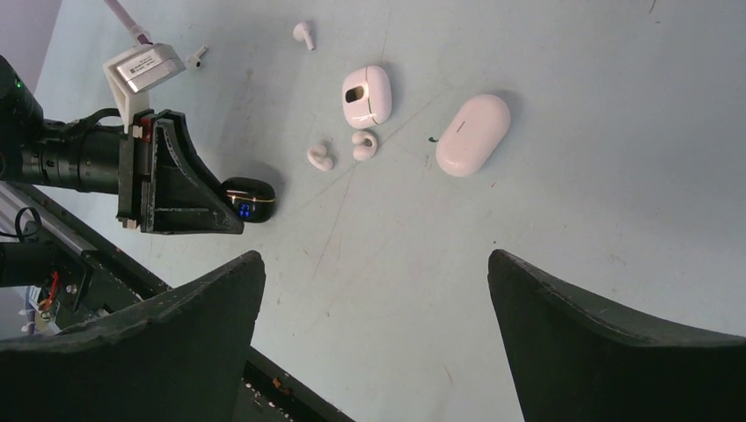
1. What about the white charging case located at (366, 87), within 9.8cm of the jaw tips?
no
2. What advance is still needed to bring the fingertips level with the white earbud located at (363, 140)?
185mm
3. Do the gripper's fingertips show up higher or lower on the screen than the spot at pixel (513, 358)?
higher
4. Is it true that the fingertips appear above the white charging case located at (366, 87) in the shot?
no
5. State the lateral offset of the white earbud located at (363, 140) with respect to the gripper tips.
left 10mm
